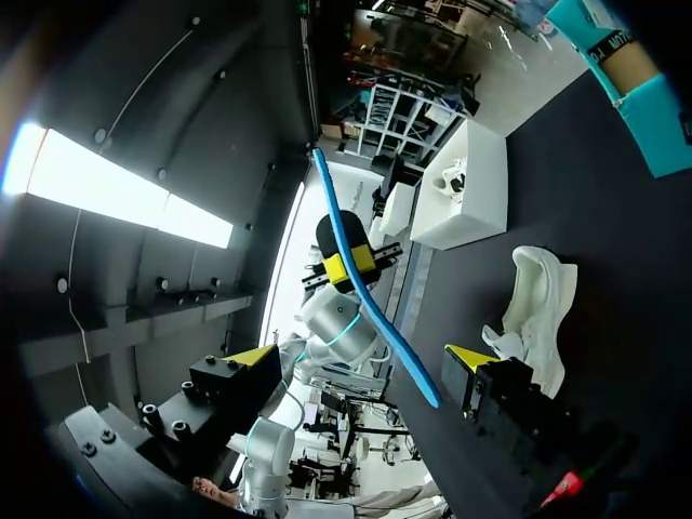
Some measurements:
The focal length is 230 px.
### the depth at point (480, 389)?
roughly 6.9 cm

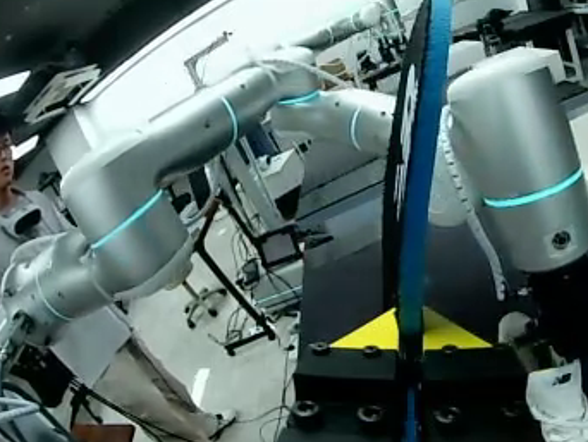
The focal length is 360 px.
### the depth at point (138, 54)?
roughly 447.8 cm

